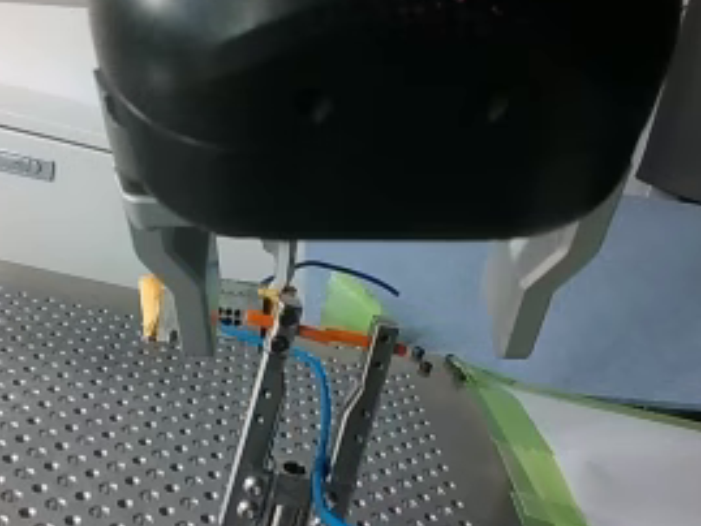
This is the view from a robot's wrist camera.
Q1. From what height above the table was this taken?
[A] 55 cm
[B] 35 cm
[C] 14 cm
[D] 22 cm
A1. D

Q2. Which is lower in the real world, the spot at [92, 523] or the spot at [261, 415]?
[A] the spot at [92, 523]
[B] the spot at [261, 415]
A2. A

